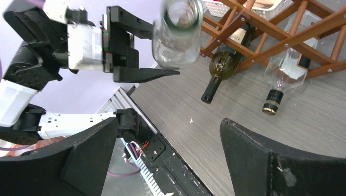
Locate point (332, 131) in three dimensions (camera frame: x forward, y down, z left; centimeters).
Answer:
(37.7, 6.9, -35.0)

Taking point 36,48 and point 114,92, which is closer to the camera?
point 36,48

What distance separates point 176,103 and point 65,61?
39.9cm

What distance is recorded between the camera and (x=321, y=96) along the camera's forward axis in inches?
16.40

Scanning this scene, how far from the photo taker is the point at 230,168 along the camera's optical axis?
0.12 metres

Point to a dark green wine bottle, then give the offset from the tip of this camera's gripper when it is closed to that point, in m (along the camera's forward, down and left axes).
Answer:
[222, 66], offset (0.327, -0.111, -0.143)

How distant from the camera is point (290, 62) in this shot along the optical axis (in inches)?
15.20

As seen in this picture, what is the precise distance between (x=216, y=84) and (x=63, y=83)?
0.58 m

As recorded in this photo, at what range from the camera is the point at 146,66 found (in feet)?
2.76

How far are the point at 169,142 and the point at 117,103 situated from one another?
344 mm

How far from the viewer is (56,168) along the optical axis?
2.81 inches

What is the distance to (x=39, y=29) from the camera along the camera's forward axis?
237mm

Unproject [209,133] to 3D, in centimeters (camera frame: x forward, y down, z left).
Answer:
(51.7, 9.6, -11.4)

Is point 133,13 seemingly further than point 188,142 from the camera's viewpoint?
Yes

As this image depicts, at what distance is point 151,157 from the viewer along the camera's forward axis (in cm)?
57.2

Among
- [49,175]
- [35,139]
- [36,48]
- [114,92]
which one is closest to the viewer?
[49,175]

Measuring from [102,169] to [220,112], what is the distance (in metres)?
0.45

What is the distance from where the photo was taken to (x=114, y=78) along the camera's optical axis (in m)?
0.24

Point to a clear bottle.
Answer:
[285, 69]
